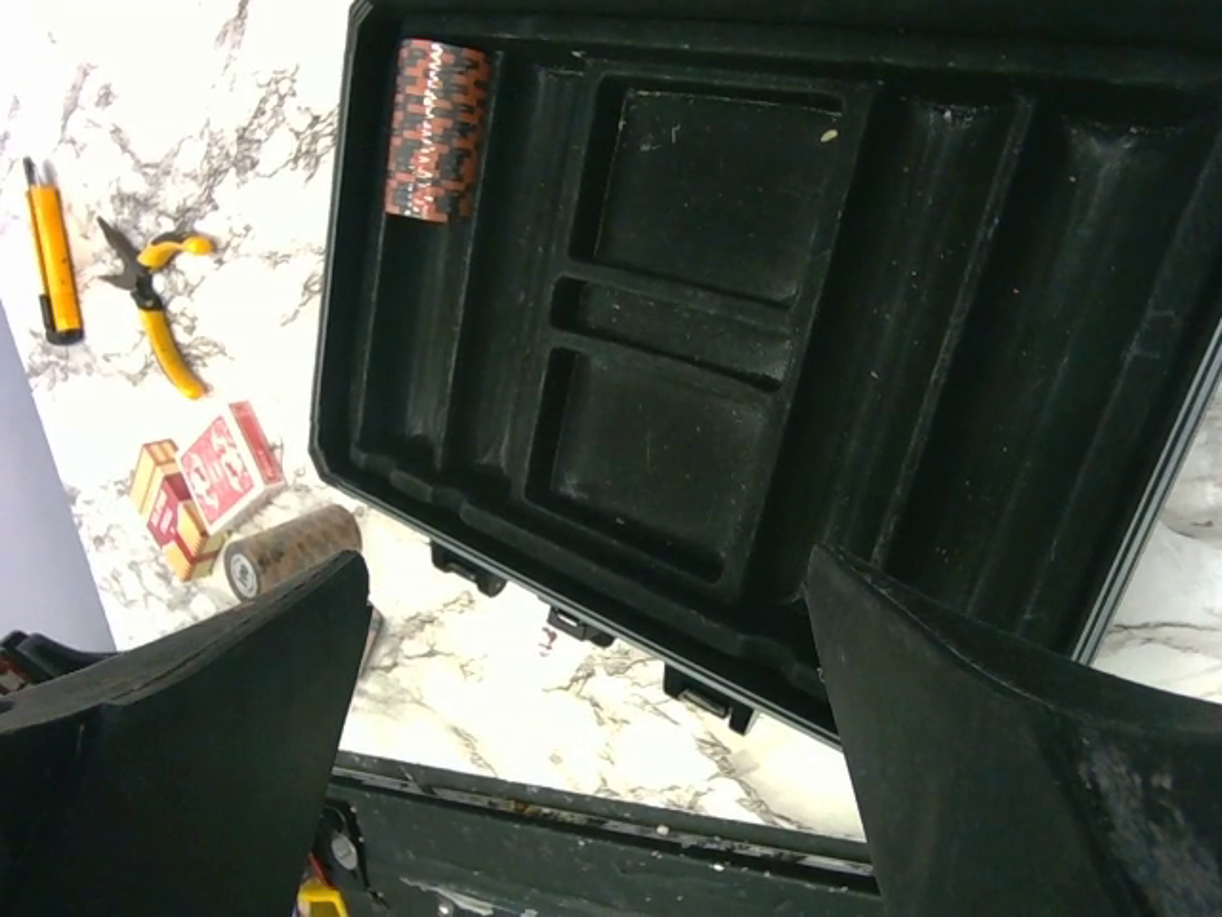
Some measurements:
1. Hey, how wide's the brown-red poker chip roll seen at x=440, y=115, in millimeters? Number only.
35
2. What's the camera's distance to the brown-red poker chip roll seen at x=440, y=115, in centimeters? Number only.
29.4
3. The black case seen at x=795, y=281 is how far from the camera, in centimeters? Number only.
26.3
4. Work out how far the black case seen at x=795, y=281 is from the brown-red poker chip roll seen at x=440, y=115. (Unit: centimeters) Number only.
15.5
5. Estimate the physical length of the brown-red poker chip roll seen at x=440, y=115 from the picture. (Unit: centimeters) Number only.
6.6
